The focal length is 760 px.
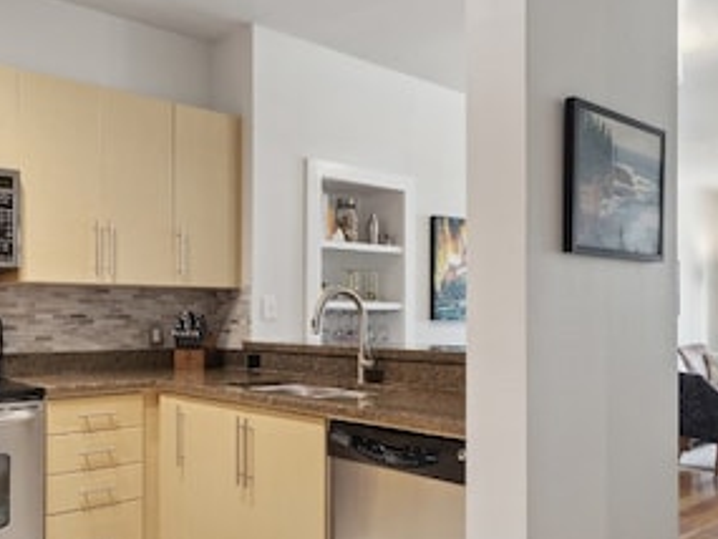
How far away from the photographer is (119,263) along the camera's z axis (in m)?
3.48

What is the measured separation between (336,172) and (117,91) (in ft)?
3.90

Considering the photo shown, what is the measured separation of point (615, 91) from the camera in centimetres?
200

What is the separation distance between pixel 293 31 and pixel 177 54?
2.03ft

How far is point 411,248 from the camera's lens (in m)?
4.55

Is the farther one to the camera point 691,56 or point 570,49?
point 691,56

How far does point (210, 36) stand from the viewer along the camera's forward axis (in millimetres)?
4112

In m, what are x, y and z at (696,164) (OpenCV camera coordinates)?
(3.30, -1.01, 7.34)

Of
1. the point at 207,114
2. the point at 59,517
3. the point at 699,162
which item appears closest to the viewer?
the point at 59,517

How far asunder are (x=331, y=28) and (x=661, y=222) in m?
2.33

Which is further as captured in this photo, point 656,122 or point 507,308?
point 656,122

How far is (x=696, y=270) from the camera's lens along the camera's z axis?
8810 millimetres

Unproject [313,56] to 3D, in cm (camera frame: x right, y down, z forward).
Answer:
(-23, -112, 416)

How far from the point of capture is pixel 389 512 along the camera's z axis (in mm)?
2114

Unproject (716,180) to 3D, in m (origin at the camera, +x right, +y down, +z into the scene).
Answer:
(3.91, -0.96, 8.16)

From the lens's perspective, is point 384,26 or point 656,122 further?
point 384,26

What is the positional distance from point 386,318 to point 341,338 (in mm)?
342

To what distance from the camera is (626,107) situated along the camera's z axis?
2.03 metres

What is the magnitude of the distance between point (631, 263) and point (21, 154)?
247 centimetres

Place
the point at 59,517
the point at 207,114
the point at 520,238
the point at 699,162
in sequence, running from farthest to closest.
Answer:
the point at 699,162, the point at 207,114, the point at 59,517, the point at 520,238

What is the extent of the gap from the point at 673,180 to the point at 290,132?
2.28 m

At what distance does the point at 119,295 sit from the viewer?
3803 mm

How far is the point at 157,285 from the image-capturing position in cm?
368
